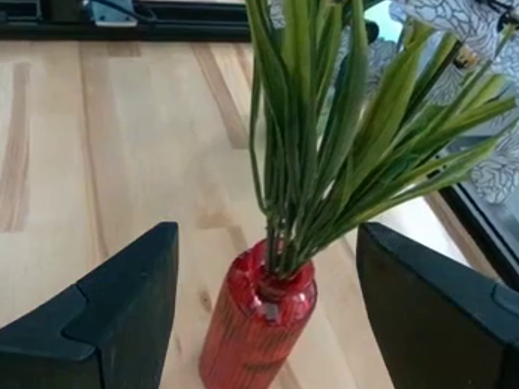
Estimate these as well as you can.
Measured along the approach axis, the fingertips are short of the red vase by 4.5 inches.
